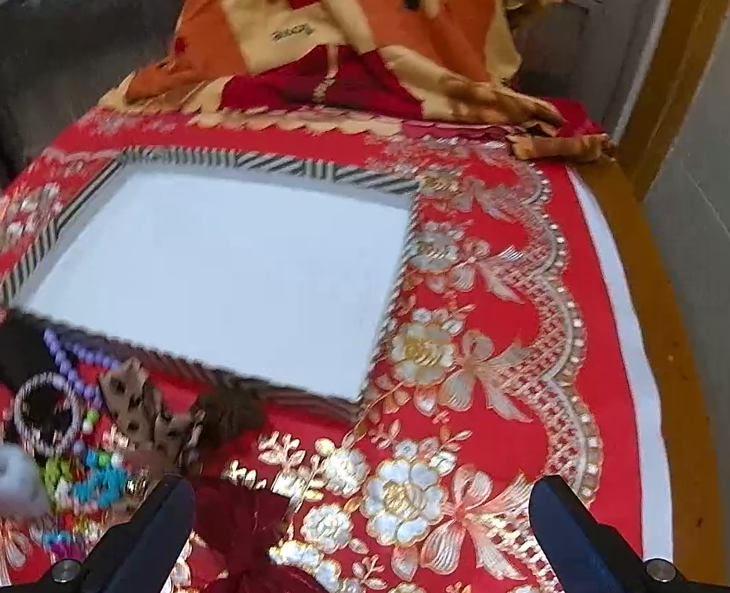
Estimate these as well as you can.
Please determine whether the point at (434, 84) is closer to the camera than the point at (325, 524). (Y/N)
N
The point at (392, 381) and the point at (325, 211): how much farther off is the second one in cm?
10.9 cm
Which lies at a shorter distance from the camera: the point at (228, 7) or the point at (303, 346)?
the point at (303, 346)
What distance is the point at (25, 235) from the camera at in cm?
37.6 cm
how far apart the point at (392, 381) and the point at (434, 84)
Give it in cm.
43.2 cm
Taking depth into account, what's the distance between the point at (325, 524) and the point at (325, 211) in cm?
27.5 cm
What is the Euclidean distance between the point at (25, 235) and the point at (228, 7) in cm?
44.8 cm
